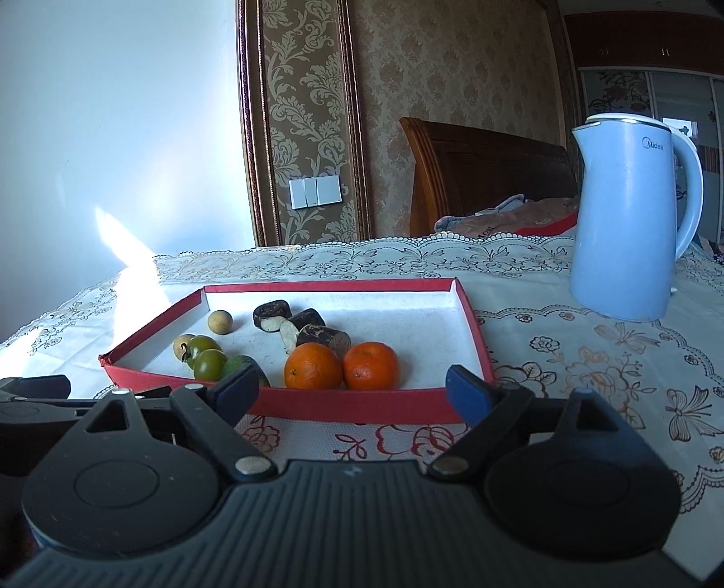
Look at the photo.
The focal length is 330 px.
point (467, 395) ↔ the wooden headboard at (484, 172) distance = 1526 mm
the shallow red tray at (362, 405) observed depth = 201 mm
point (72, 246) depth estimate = 710 mm
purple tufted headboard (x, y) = Can't see any purple tufted headboard
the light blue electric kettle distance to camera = 267 mm
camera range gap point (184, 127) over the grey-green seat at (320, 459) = No grey-green seat in view
